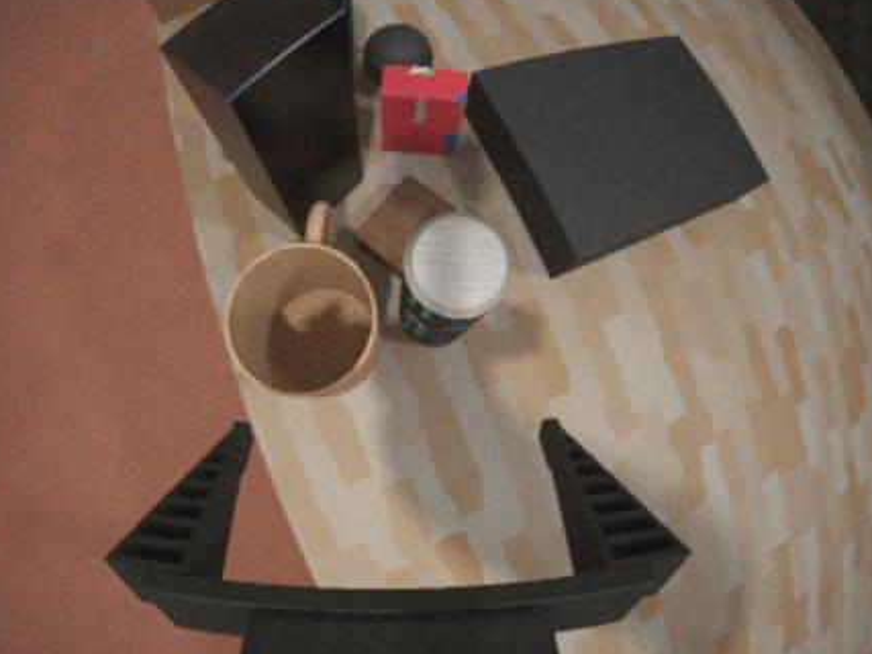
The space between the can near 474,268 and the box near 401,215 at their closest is 0.007 m.
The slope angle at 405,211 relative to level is 0 deg.
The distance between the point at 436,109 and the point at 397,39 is 0.081 m.
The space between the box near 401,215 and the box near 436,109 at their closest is 0.031 m.
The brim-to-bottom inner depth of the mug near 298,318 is 0.100 m.
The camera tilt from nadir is 10 deg.
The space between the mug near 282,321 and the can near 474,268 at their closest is 0.016 m.
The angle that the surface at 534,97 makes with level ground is 0 deg.
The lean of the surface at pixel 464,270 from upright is 90 deg.
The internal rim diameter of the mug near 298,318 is 0.078 m.
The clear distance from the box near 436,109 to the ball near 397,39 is 0.022 m.
